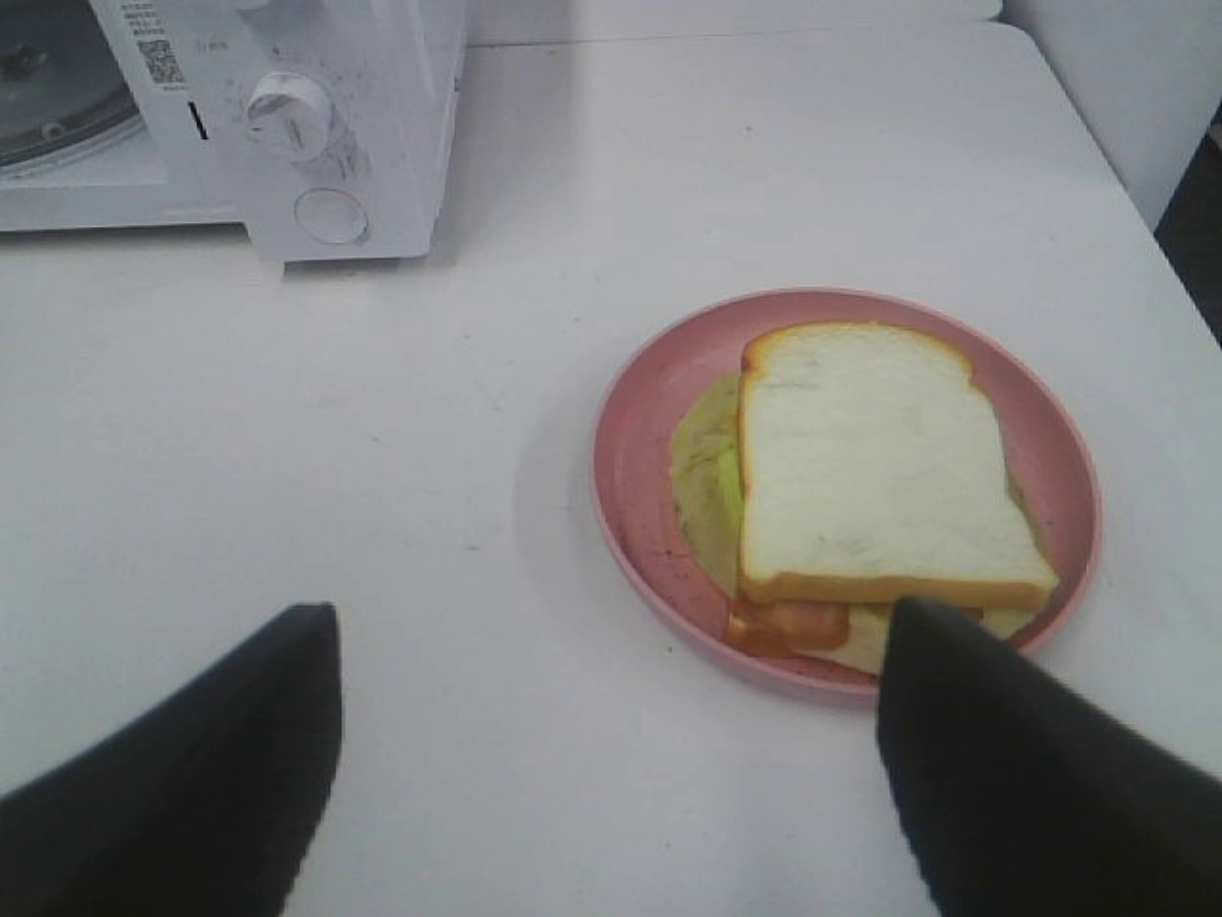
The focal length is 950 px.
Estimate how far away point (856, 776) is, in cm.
35.1
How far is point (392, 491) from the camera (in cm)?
44.1
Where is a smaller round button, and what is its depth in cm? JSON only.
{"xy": [333, 214], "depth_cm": 49.5}
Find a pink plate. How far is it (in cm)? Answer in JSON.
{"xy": [694, 352], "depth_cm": 46.4}
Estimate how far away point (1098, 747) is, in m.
0.083
